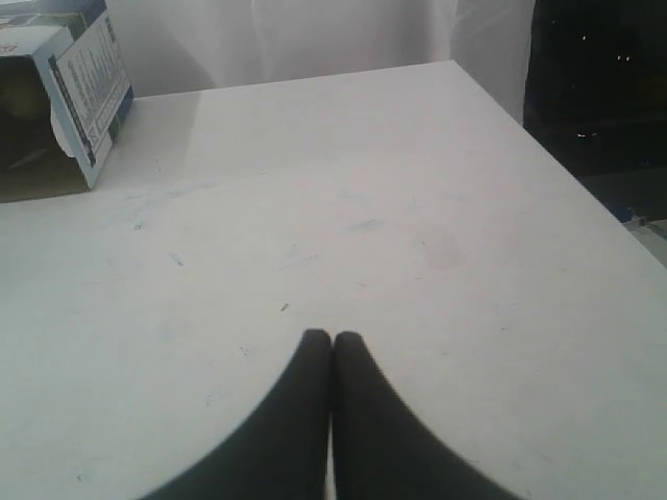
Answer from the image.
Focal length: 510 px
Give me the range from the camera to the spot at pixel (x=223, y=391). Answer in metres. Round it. Approximately 0.30 m
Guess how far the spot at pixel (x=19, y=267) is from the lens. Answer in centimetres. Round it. Approximately 43 cm
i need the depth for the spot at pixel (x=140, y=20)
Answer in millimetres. Approximately 653 mm
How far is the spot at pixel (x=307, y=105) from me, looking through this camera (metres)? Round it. Approximately 0.63 m
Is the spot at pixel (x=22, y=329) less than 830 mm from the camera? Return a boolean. True
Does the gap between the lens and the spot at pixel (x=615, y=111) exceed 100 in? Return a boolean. False
